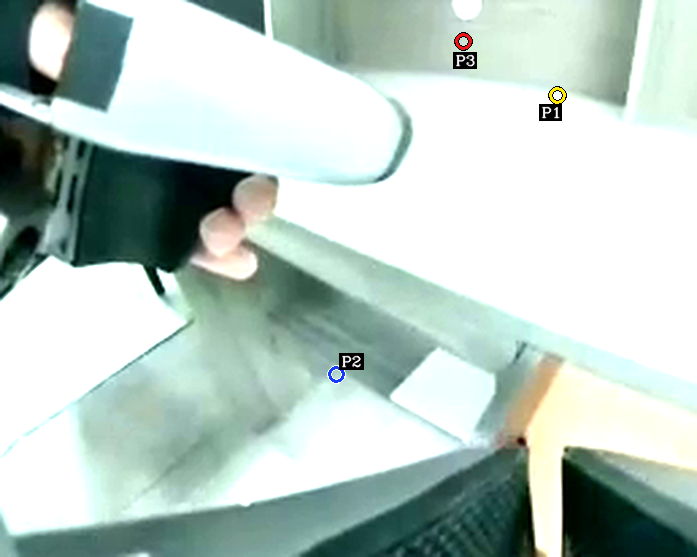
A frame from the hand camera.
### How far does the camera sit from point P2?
78.4 centimeters

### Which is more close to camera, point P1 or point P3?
point P1

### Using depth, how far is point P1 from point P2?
60.2 centimeters

